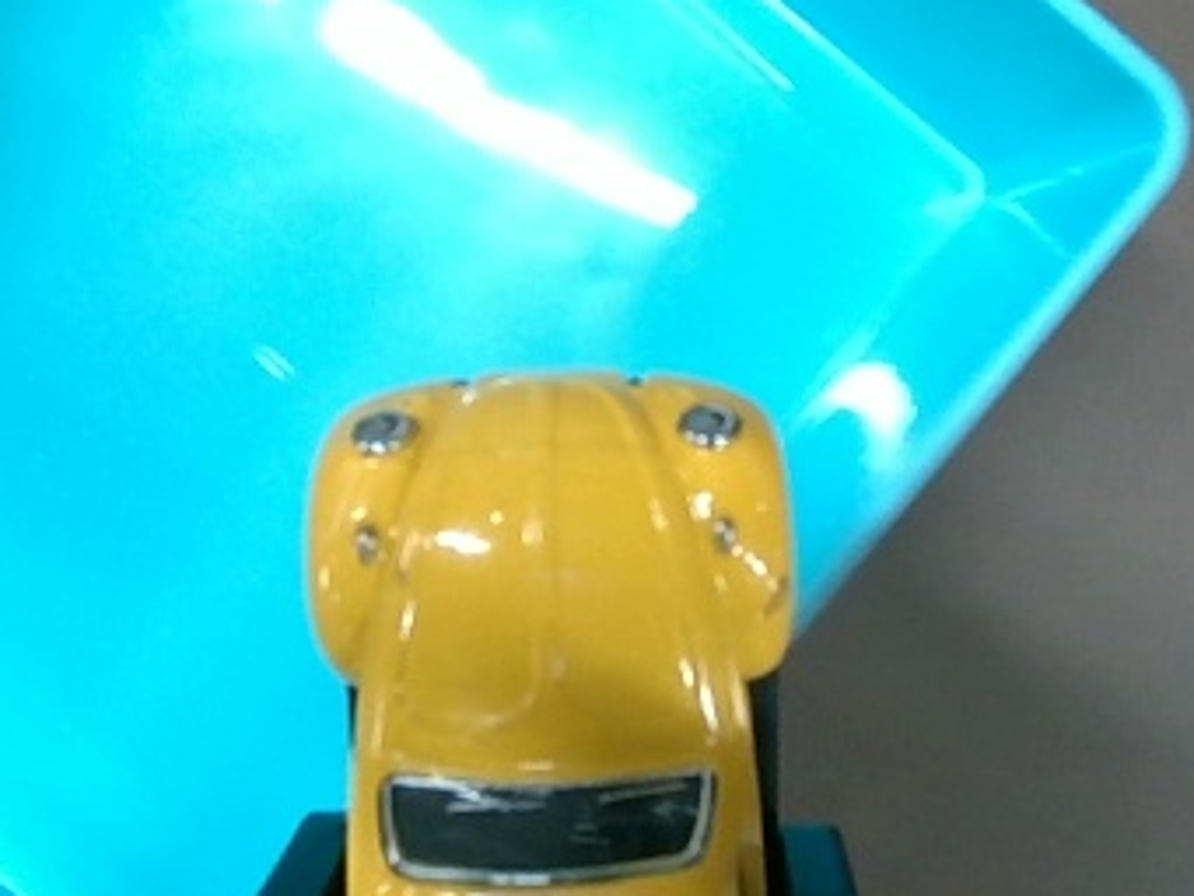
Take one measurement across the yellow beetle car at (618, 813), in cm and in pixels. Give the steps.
True size: about 4.0 cm
Endpoints: (351, 813), (765, 813)
Size in the image = 765 - 351 = 414 px
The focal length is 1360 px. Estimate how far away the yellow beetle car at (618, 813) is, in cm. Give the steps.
Distance = focal length * true size / size in the image = 1360 * 4.0 / 414 = 13.1 cm
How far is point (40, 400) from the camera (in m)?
0.34
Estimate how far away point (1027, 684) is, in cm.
34.6
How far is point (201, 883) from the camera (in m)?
0.35
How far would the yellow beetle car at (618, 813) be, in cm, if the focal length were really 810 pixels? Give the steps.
Distance = focal length * true size / size in the image = 810 * 4.0 / 414 = 7.8 cm
